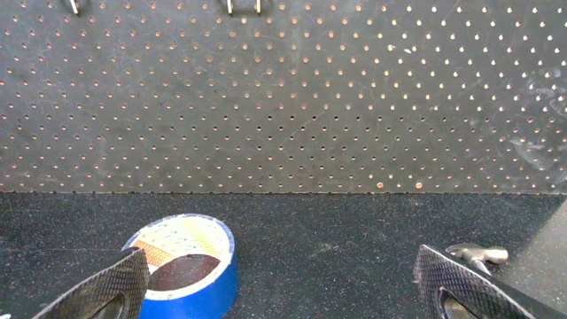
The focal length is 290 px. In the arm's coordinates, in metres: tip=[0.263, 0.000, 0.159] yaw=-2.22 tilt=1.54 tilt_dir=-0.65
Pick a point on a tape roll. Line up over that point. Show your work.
Tape roll: at (188, 234)
Spot straight below the gripper: below the image
Offset right in the image ≈ -0.091 m
Offset up in the image ≈ 0.134 m
Image right, in the arm's axes = (cos(yaw), sin(yaw)) = (cos(-2.22), sin(-2.22)) = (-0.605, -0.797)
Image up, in the arm's axes = (-sin(yaw), cos(yaw)) = (0.797, -0.605)
Move = offset right * image right + offset up * image up = -0.091 * (-0.605, -0.797) + 0.134 * (0.797, -0.605) = (0.162, -0.009) m
New position = tip + move = (0.263, 0.000) + (0.162, -0.009) = (0.425, -0.009) m
Length of the move = sqrt(0.162^2 + (-0.009)^2) = 0.162 m
Lined up before the move (within 0.02 m)? 0.162 >= 0.02, so no
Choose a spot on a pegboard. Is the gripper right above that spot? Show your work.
Pegboard: at (337, 97)
Spot straight below the gripper: below the image
Offset right in the image ≈ 0.059 m
Offset up in the image ≈ 0.250 m
Image right, in the arm's axes = (cos(yaw), sin(yaw)) = (cos(-2.22), sin(-2.22)) = (-0.605, -0.797)
Image up, in the arm's axes = (-sin(yaw), cos(yaw)) = (0.797, -0.605)
Move = offset right * image right + offset up * image up = 0.059 * (-0.605, -0.797) + 0.250 * (0.797, -0.605) = (0.164, -0.198) m
New position = tip + move = (0.263, 0.000) + (0.164, -0.198) = (0.427, -0.198) m
Length of the move = sqrt(0.164^2 + (-0.198)^2) = 0.257 m
Lined up (within 0.02 m)? 0.257 >= 0.02, so no
